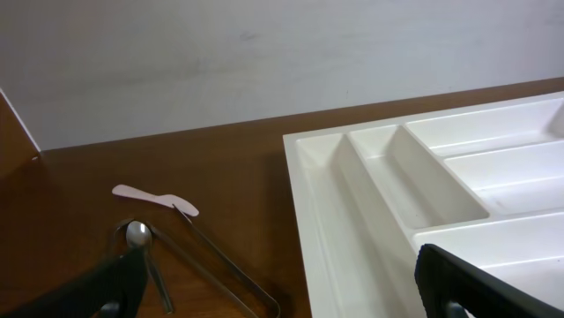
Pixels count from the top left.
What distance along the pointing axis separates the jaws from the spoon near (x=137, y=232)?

20 centimetres.

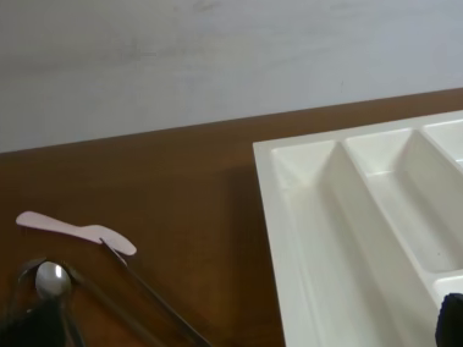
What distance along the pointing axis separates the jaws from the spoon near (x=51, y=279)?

20 centimetres.

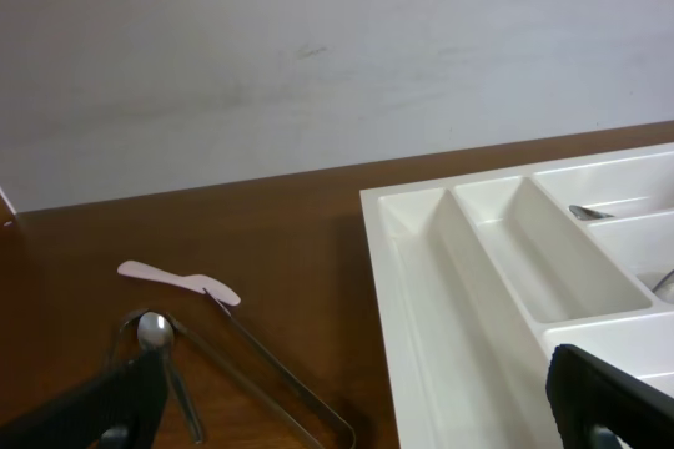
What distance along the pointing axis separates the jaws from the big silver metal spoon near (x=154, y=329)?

20 centimetres.

